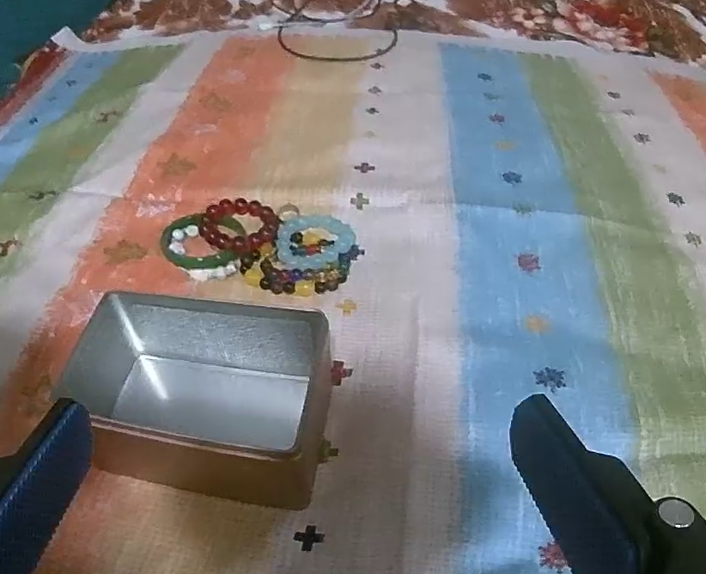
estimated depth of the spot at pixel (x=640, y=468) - 28.4 cm
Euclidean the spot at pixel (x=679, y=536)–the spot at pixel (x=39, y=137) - 71.2 cm
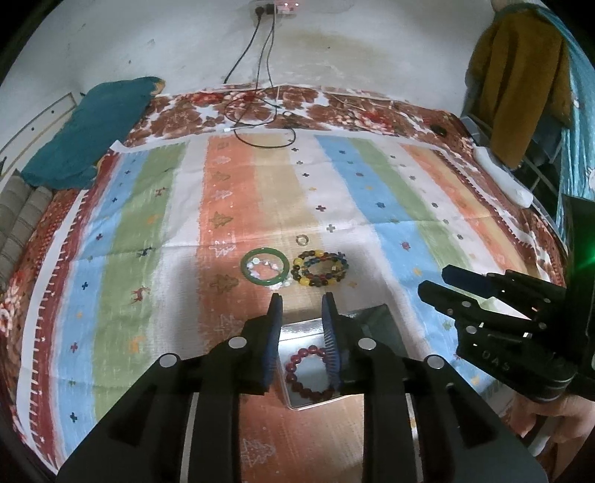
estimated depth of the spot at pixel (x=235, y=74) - 73.9 cm
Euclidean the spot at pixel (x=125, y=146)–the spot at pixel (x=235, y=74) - 54.0 cm
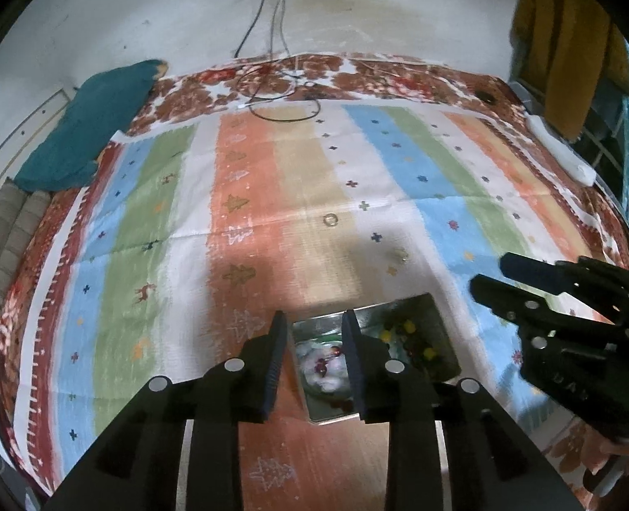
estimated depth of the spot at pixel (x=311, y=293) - 29.9 cm
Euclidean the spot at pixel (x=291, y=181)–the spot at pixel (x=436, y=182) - 26.8 cm
